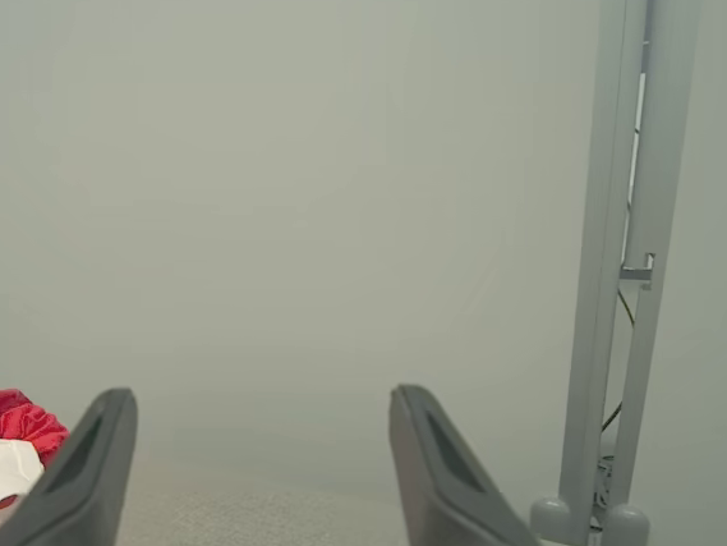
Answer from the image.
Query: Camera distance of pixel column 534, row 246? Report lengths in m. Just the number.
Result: 0.631
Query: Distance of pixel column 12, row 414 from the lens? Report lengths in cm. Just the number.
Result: 47.8
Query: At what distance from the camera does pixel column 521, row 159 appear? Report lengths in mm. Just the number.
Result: 617
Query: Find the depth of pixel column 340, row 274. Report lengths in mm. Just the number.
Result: 696
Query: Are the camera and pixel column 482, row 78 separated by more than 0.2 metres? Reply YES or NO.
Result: YES
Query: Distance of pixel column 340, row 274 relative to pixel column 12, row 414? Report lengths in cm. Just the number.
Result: 36.0
